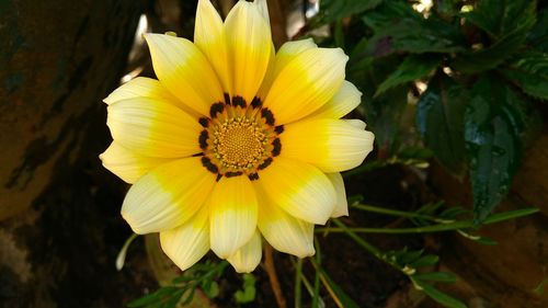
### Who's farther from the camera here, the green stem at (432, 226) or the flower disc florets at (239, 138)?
the green stem

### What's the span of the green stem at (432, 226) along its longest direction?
7.5 cm

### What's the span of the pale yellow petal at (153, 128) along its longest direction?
2.5 cm

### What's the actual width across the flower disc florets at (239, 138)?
2.3 cm

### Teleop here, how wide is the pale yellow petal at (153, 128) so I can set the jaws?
1.5 cm

